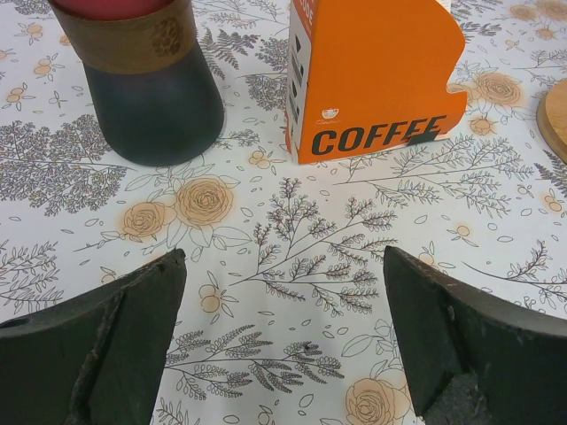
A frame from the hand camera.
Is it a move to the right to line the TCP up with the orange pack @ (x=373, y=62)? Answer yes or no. yes
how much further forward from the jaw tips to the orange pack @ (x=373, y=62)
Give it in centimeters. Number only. 10.6
